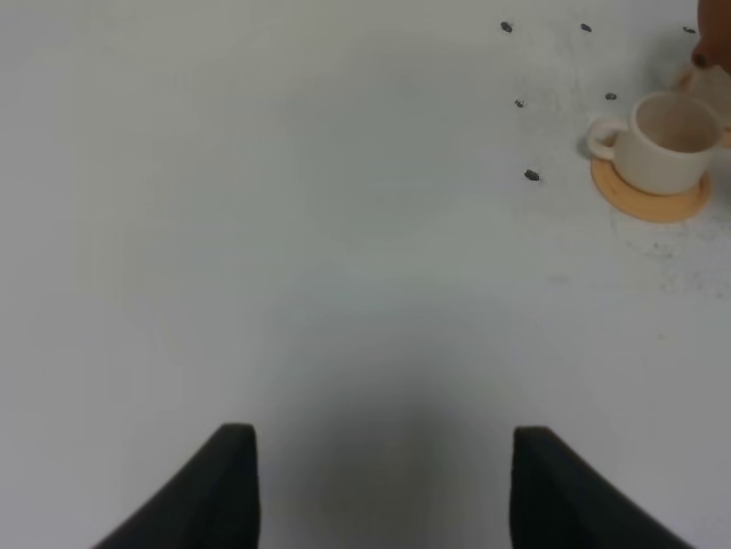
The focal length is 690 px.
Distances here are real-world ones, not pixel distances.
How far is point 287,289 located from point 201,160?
0.349 feet

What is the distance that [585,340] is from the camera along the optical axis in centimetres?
37.7

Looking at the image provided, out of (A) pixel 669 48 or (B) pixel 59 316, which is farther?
(A) pixel 669 48

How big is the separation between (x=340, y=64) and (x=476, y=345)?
0.226 metres

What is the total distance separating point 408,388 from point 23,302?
0.206m

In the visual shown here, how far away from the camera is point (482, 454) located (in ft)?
1.116

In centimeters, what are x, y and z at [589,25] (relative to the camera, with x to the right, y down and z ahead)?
(16.2, -18.8, 52.0)

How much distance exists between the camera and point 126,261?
38.4 centimetres

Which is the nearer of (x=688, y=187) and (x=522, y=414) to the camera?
(x=522, y=414)

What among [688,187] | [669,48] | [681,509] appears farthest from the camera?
[669,48]

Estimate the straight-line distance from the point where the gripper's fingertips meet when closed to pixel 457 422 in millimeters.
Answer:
232

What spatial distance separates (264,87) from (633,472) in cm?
32.2

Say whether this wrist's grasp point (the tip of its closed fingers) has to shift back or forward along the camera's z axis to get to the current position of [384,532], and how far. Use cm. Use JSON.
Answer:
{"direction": "forward", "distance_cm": 19.5}

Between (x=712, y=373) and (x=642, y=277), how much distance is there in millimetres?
64

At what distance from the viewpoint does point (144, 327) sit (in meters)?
0.364

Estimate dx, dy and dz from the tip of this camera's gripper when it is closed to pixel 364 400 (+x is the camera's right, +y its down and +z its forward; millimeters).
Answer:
(-7, 32, 227)

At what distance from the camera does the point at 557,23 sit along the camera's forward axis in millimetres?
519

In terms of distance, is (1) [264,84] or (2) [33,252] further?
(1) [264,84]

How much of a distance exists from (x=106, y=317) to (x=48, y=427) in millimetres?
62

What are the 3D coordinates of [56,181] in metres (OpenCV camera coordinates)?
(-0.185, -0.057, 0.410)

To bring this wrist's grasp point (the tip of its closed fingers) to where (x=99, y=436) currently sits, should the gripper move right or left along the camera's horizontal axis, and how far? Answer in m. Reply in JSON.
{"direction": "left", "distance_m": 0.133}

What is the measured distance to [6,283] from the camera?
372 millimetres

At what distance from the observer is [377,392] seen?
13.92 inches

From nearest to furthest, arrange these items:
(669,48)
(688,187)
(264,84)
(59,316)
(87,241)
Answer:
(59,316)
(87,241)
(688,187)
(264,84)
(669,48)

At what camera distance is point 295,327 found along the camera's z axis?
0.369 m

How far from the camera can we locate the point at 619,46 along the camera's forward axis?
1.673 ft

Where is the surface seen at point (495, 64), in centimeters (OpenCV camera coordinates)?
(8.7, -15.1, 49.0)
